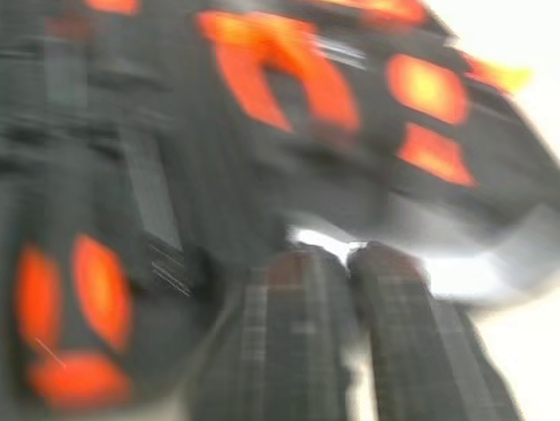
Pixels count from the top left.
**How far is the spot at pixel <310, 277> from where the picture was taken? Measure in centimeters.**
7.7 centimeters.

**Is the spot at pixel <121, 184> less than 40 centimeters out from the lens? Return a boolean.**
True

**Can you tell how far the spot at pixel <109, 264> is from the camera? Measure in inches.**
6.5 inches.

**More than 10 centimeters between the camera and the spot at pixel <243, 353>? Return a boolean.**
False

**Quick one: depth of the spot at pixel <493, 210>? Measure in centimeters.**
20.3 centimeters.

